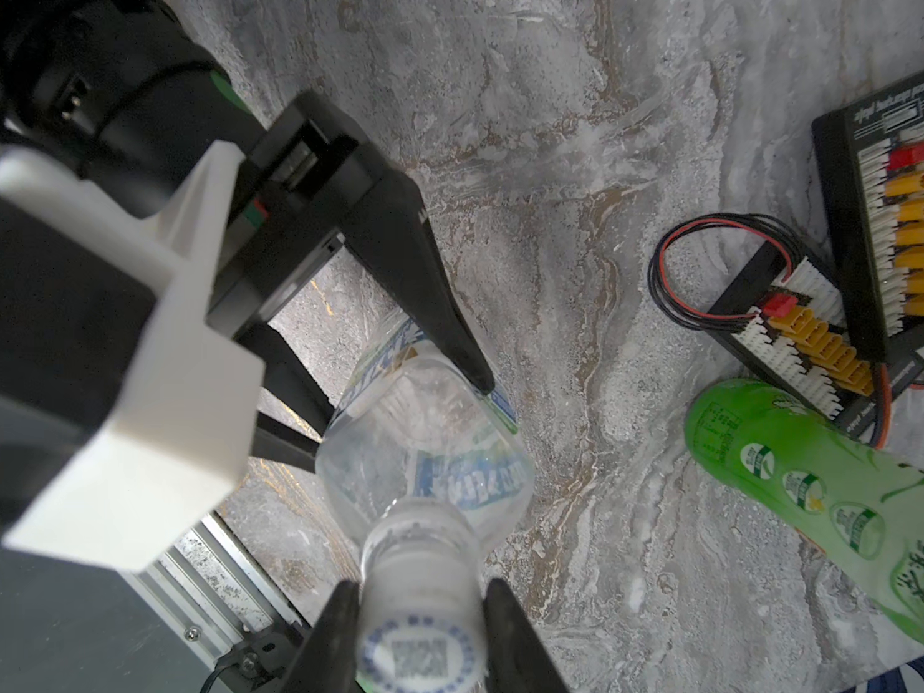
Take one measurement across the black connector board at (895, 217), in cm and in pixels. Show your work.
Real size ~ 14.2 cm
Edge pixels: (879, 91), (912, 351)
Apparent size = sqrt((912 - 879)**2 + (351 - 91)**2) = 262 px
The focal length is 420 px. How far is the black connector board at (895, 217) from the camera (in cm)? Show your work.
Depth = focal length * real size / apparent size = 420 * 14.2 / 262 = 22.8 cm
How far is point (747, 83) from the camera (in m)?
0.244
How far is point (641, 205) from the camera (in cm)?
26.1
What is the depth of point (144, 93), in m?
0.110
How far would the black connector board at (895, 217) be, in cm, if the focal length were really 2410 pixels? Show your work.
Depth = focal length * real size / apparent size = 2410 * 14.2 / 262 = 130.6 cm
